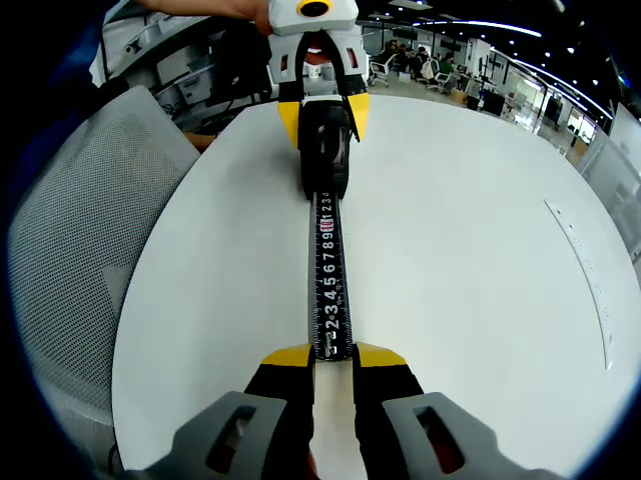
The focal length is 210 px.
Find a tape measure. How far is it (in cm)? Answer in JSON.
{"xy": [331, 300], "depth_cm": 12.8}
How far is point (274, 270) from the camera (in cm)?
16.3
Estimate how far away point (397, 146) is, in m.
0.272
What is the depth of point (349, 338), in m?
0.112
